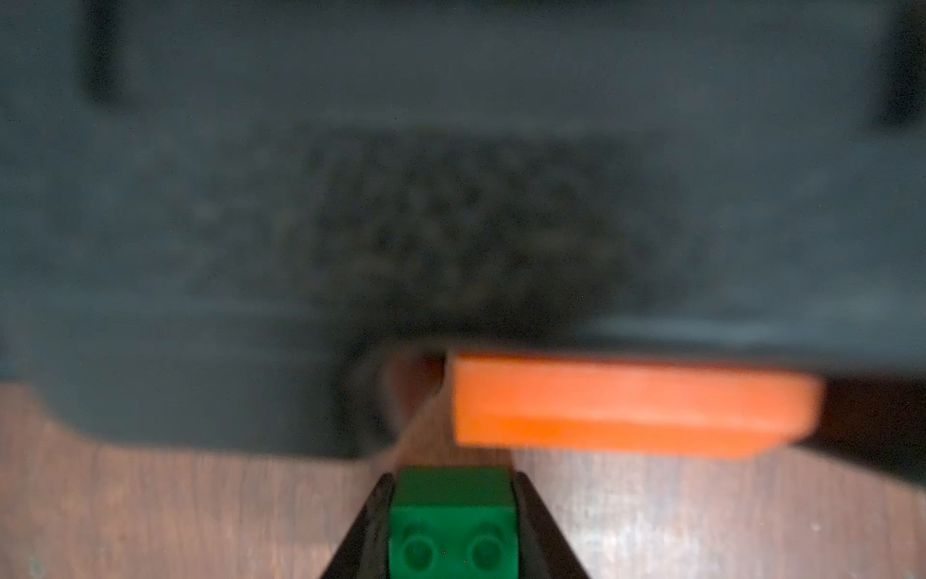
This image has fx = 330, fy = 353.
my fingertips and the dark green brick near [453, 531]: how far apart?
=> 0.015 m
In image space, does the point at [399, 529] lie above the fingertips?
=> no
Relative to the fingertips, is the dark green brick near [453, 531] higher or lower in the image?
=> lower
